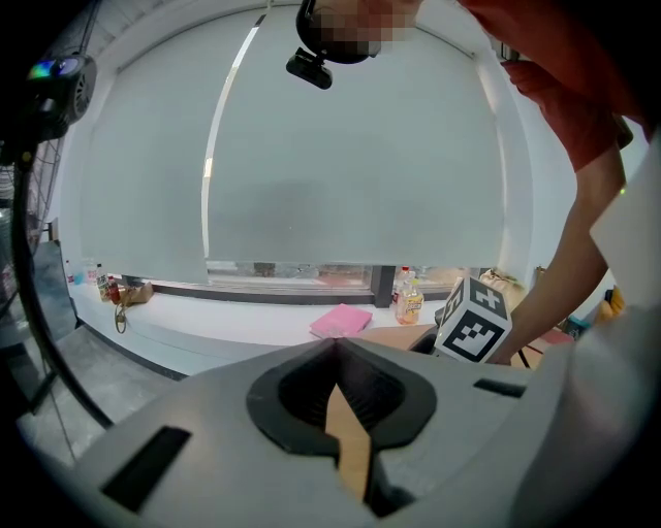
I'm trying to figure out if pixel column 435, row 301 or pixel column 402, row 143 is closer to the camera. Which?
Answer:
Pixel column 402, row 143.
